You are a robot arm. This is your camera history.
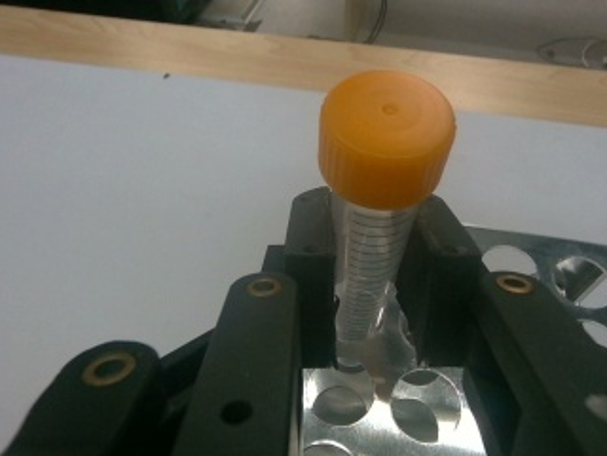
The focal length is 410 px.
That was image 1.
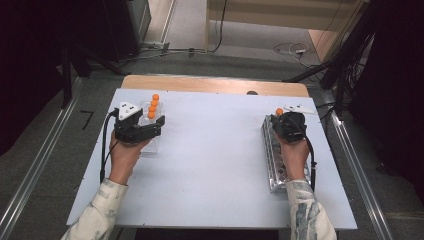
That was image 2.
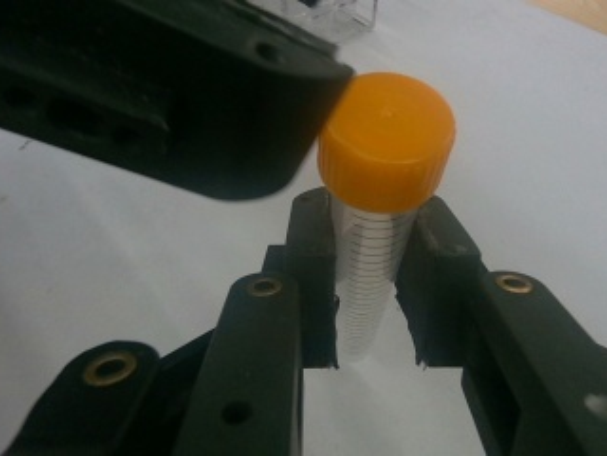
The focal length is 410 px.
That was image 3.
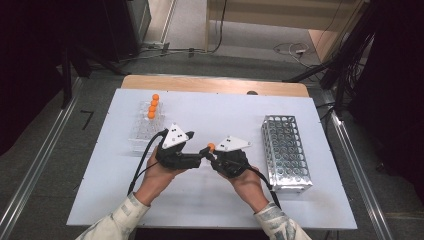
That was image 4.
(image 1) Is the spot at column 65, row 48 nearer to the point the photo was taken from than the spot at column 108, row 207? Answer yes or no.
No
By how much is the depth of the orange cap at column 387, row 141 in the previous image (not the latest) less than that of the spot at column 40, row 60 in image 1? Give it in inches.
13.0 inches
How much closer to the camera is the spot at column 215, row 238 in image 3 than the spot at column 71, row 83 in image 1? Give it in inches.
4.5 inches
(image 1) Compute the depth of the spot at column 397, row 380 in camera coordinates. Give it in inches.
Approximately 4.4 inches
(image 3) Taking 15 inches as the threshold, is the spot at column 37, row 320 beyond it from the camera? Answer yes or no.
No
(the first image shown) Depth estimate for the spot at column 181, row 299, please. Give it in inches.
Approximately 8.4 inches
